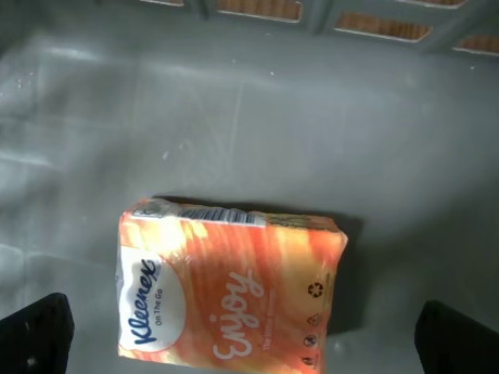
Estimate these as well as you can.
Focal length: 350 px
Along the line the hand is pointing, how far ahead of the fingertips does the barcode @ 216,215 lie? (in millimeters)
roughly 30 millimeters
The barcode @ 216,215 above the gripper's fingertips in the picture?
yes
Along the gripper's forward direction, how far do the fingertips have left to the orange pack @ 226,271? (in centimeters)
roughly 1.7 centimeters
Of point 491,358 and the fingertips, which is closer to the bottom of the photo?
point 491,358
